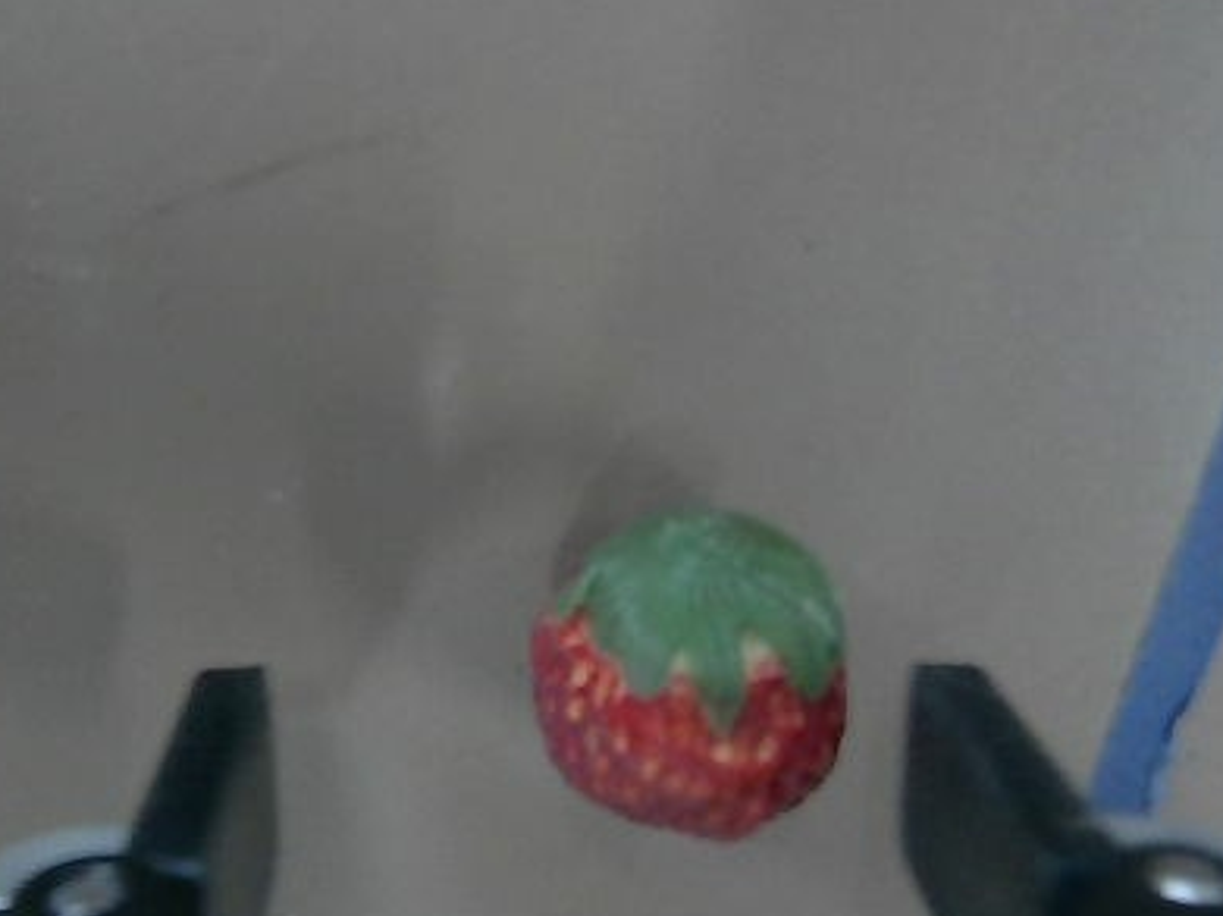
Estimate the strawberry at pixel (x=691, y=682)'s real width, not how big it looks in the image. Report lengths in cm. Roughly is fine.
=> The strawberry at pixel (x=691, y=682): about 3 centimeters.
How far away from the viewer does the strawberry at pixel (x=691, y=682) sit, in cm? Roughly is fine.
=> The depth is 14 centimeters.
